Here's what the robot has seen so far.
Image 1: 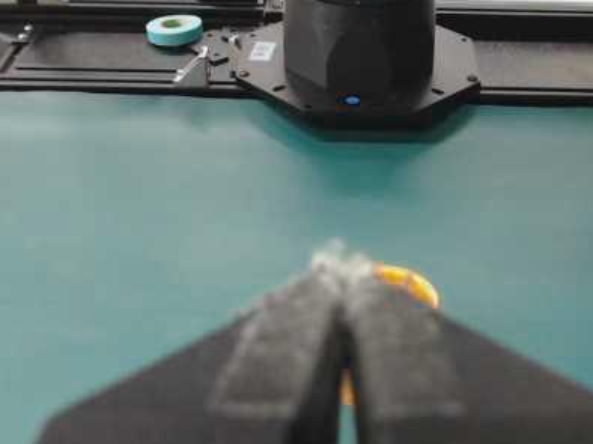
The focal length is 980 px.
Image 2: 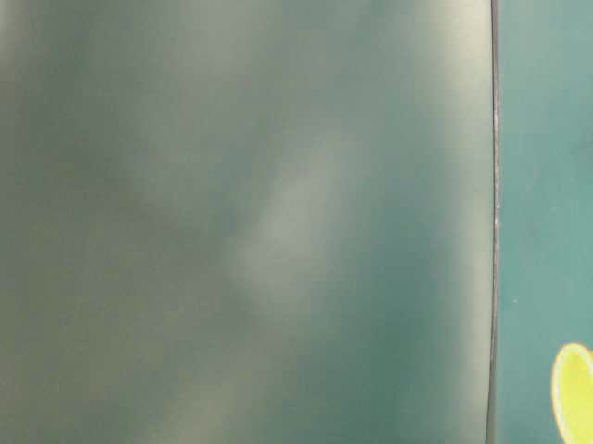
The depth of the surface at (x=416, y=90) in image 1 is 640 mm.
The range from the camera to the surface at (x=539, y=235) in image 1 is 537 mm.
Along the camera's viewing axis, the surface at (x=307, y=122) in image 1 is 638 mm out.
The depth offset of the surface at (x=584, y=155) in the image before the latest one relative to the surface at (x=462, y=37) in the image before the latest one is -102 mm.
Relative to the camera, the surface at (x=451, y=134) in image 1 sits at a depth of 648 mm.
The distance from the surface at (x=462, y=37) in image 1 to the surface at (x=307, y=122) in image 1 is 163 mm.
